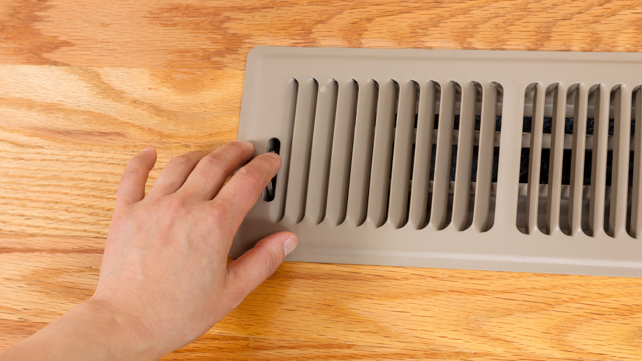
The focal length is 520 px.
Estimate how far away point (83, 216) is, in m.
0.35
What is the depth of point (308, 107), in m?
0.36
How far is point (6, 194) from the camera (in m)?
0.36
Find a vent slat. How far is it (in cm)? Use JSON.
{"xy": [620, 162], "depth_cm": 32.7}
